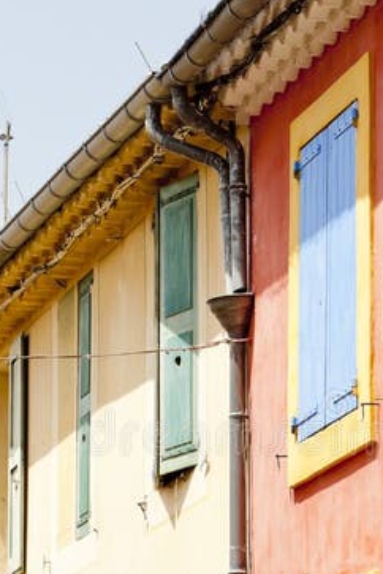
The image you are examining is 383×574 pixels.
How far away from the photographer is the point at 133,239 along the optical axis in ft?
49.8

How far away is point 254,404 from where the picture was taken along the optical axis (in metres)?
13.2

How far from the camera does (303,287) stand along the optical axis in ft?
41.6

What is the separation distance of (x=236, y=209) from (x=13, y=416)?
158 inches

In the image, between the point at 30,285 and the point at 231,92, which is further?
the point at 30,285

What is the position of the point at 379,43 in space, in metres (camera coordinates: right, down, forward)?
(0.82, -1.06, 12.04)

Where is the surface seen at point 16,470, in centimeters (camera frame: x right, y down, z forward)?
(-107, 113, 1694)

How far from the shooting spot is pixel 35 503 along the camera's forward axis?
54.7ft

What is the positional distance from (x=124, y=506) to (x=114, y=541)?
24cm

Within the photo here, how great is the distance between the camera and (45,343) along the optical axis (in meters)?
16.7

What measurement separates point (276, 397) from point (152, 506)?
1766mm

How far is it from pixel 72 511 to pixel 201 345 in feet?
7.80

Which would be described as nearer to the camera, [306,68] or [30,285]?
[306,68]

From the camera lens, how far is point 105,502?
15266 millimetres

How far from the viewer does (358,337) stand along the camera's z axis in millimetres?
11864

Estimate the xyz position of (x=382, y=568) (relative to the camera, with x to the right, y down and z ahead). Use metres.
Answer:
(0.80, 1.18, 11.54)

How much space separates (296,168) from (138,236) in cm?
233

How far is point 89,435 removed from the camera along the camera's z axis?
15.6 meters

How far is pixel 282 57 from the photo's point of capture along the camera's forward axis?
42.6ft

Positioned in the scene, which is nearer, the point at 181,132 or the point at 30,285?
the point at 181,132

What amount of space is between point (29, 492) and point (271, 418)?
13.4 ft
